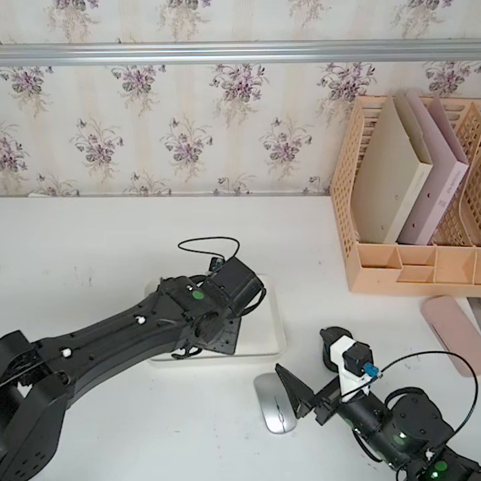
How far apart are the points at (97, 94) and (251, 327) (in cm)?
59.4
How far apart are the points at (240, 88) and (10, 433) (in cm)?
83.7
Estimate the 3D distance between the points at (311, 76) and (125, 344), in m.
0.762
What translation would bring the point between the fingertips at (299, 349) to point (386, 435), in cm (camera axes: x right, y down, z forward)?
8.4, 8.2, -13.2
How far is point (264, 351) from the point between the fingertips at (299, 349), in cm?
19.6
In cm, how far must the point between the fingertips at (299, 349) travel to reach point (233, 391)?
20.1
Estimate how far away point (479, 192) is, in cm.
114.5
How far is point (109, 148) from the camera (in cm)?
117.6
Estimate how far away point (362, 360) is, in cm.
63.1
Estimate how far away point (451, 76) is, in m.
1.042
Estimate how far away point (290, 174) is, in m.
1.233
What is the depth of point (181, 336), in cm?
58.4
